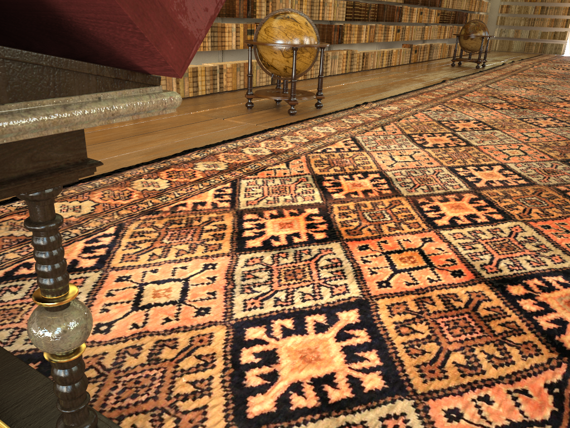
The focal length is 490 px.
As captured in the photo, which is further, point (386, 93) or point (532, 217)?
point (386, 93)

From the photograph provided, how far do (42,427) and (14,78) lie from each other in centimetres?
109

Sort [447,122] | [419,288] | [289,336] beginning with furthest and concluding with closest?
[447,122]
[419,288]
[289,336]

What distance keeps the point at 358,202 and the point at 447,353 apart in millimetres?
1850

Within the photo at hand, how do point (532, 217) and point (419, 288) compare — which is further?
point (532, 217)

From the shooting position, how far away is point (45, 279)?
3.95ft

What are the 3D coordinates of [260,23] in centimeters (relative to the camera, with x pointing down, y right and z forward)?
(-292, -35, 719)

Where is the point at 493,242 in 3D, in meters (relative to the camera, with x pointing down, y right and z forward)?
(0.12, 1.38, 3.27)

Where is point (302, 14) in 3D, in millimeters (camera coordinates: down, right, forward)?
(-3079, 258, 7256)

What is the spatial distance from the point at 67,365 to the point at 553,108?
9.28 meters

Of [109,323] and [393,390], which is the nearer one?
[393,390]

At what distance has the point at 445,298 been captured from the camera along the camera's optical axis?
2.57 m

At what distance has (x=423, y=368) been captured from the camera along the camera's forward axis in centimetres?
204

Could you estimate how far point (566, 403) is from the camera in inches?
74.5

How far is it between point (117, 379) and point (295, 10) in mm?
6522

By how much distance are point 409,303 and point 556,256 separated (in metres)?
1.22

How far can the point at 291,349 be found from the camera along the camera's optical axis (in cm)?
214

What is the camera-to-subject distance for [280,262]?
9.45 ft

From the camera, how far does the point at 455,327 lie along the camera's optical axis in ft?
7.67

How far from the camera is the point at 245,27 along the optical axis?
379 inches

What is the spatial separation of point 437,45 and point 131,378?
18797mm

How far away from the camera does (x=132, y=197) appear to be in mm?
3784

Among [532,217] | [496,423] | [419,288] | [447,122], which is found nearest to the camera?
[496,423]
